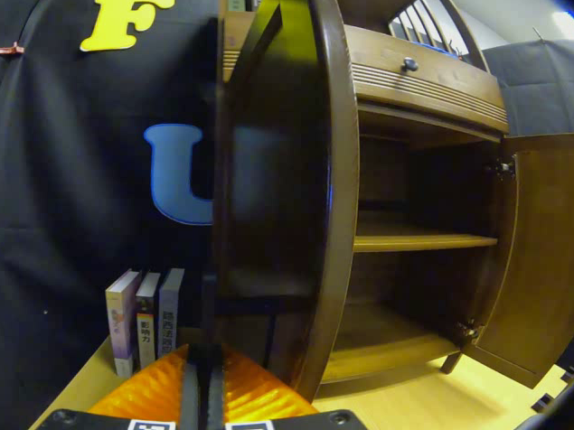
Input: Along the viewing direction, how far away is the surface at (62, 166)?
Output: 599 millimeters
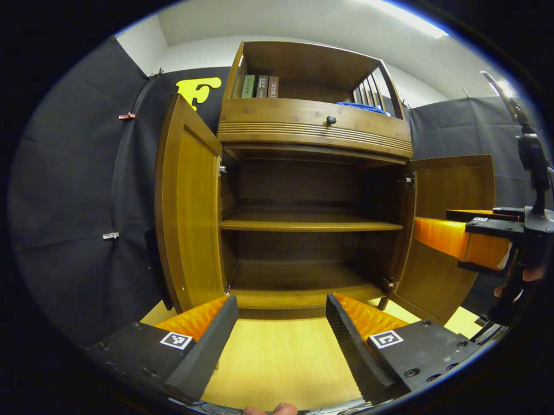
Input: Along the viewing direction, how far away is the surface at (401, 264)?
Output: 455 millimeters
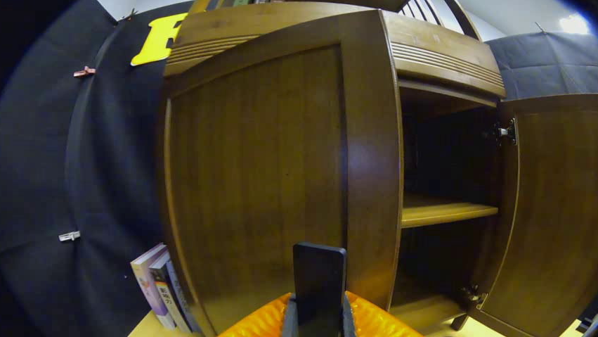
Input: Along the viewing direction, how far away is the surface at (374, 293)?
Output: 134 millimeters
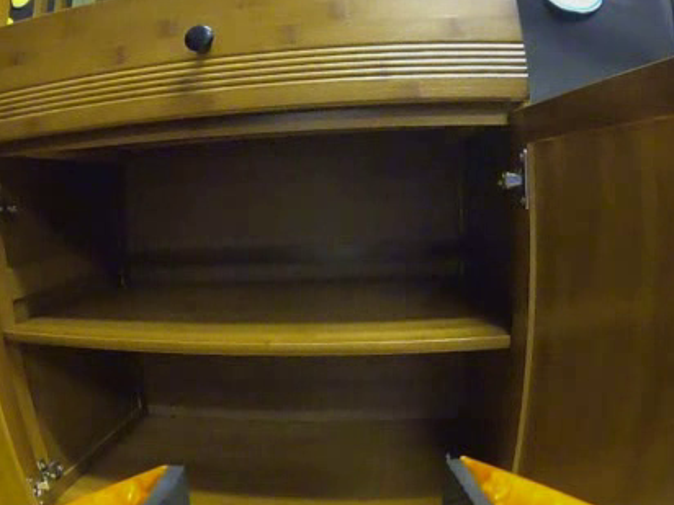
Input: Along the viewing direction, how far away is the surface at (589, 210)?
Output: 309 millimeters
